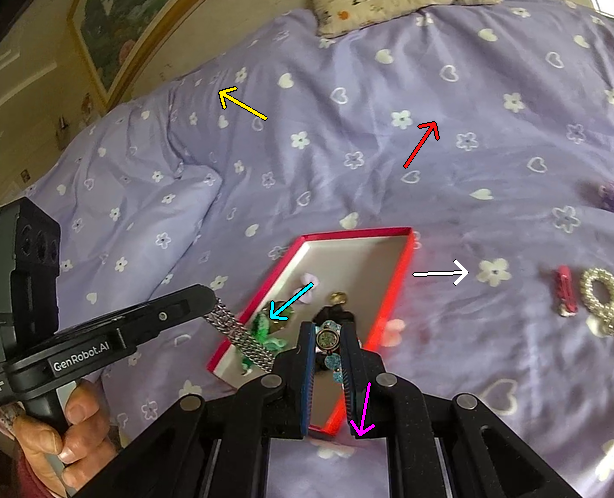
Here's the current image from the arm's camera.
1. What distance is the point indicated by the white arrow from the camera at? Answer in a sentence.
That's 27.6 centimetres.
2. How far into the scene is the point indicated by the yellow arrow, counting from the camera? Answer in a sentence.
It's 62.4 centimetres away.
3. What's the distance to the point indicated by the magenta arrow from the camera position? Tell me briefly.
Somewhere near 6.3 centimetres.
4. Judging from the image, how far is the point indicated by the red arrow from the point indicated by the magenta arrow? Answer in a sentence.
I'd say 55.1 centimetres.
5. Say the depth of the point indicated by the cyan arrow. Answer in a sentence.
The depth is 36.4 centimetres.
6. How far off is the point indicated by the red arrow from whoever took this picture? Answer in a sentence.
The depth is 44.9 centimetres.
